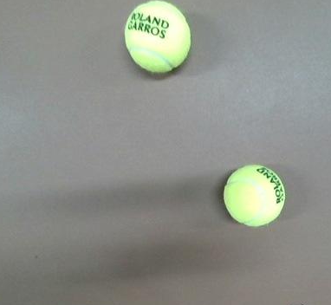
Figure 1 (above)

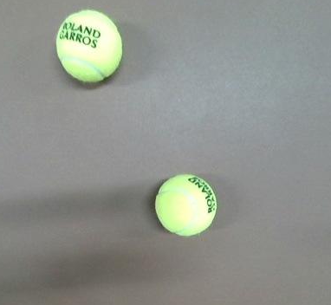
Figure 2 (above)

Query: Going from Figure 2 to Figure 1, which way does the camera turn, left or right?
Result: left
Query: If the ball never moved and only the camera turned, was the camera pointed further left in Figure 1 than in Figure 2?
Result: yes
